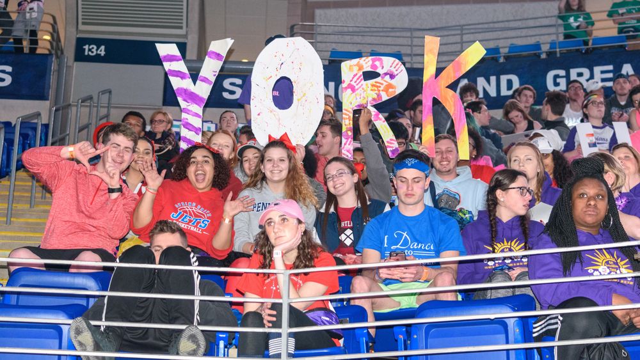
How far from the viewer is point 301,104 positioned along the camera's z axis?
5977 mm

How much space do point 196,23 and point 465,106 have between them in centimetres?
527

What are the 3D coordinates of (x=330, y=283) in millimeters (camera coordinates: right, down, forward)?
(53, 520, 3842)

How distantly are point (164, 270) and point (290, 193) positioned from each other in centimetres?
154

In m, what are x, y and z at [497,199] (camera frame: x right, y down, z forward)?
(1.06, 0.12, 4.57)

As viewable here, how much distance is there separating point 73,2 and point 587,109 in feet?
24.5

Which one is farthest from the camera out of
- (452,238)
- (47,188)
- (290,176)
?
(47,188)

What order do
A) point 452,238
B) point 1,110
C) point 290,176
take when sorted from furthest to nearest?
point 1,110 > point 290,176 > point 452,238

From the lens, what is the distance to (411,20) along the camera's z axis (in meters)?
12.5

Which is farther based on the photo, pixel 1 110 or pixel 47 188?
pixel 1 110

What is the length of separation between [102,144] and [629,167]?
12.1 ft

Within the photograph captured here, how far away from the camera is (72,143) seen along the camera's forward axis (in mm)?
8234

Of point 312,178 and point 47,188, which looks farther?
point 47,188

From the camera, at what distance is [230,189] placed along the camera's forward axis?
5441mm

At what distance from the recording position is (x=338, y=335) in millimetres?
3666

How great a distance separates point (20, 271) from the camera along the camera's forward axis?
390cm

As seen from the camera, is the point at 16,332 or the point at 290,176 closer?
the point at 16,332

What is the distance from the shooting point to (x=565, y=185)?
4090 mm

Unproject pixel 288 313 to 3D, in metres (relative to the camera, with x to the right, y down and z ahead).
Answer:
(-0.13, 0.56, 3.21)

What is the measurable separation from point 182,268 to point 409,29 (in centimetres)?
789

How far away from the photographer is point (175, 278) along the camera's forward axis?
366cm

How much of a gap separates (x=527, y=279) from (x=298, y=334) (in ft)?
4.46

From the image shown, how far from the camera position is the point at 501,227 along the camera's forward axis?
177 inches
